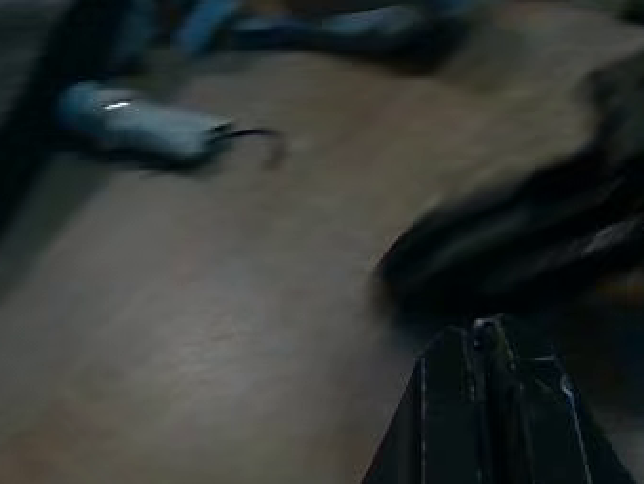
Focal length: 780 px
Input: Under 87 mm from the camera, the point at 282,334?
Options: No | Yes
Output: No
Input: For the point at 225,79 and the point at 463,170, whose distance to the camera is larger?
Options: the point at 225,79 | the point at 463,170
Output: the point at 225,79
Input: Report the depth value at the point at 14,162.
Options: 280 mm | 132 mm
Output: 280 mm
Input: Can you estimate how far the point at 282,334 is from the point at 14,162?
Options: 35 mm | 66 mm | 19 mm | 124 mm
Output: 124 mm
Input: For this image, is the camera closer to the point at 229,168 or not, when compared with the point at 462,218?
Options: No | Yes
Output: No
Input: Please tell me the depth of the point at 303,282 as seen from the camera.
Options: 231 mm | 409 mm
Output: 231 mm
